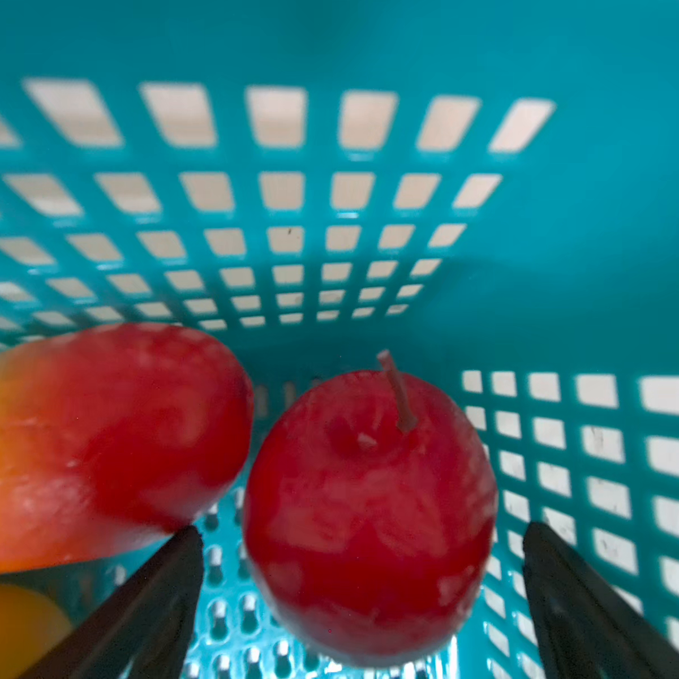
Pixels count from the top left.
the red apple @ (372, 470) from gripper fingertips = 2.7 cm
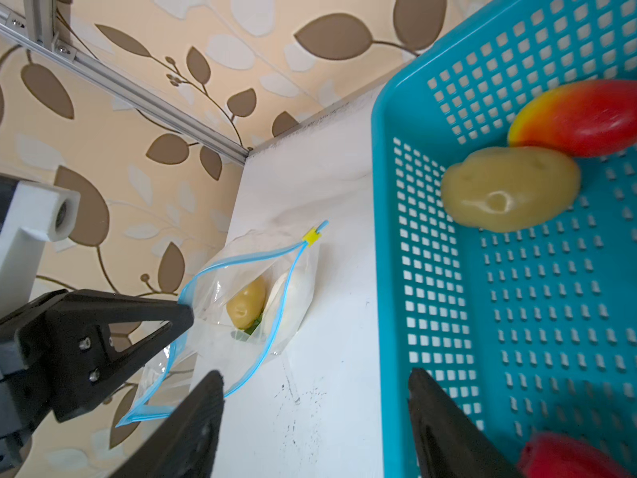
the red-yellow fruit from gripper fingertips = 24.4 cm
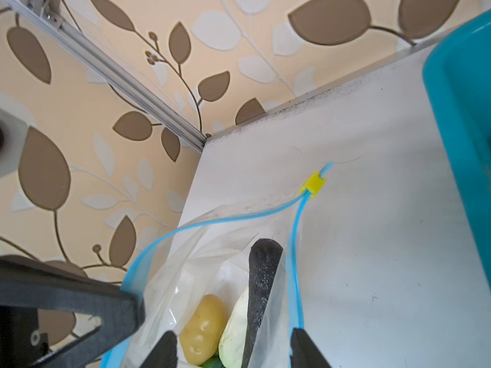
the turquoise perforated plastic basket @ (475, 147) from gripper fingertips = 18.8 cm
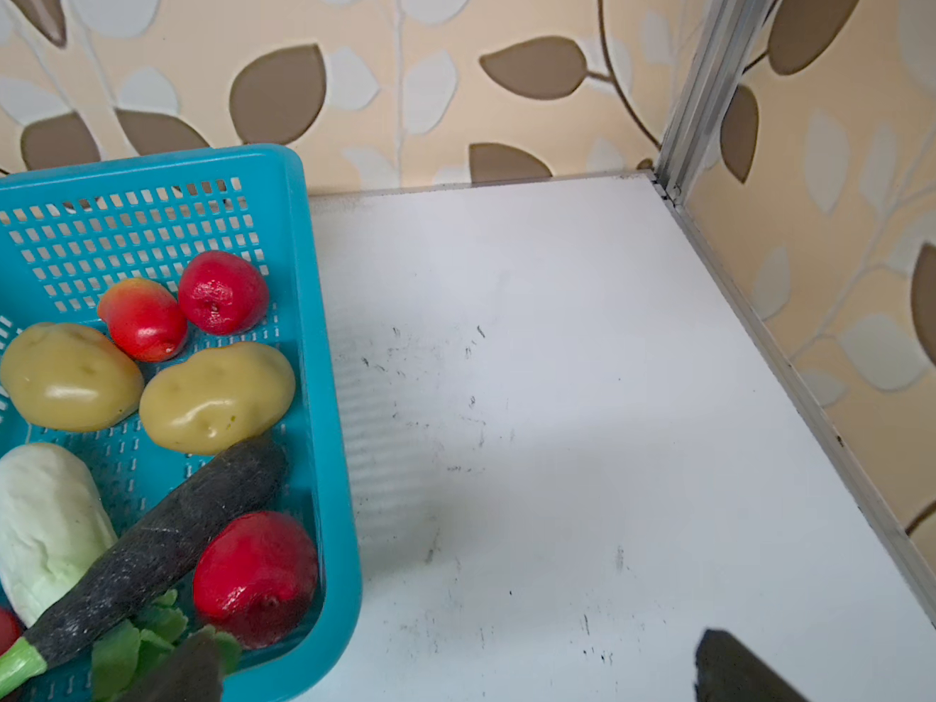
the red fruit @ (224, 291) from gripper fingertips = 32.4 cm
